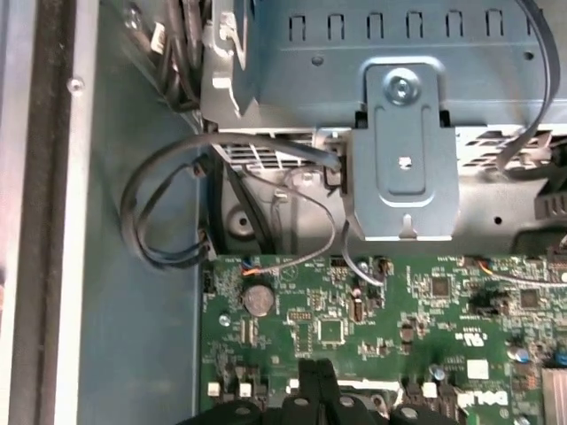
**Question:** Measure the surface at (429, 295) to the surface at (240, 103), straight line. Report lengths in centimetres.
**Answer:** 18.4

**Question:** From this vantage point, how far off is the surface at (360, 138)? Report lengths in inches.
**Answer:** 6.4

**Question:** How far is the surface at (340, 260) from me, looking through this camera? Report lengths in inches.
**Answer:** 9.3

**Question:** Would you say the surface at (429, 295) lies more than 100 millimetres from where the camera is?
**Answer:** Yep.

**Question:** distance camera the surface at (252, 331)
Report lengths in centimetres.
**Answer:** 23.9

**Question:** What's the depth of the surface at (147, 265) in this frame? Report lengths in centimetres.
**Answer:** 15.1

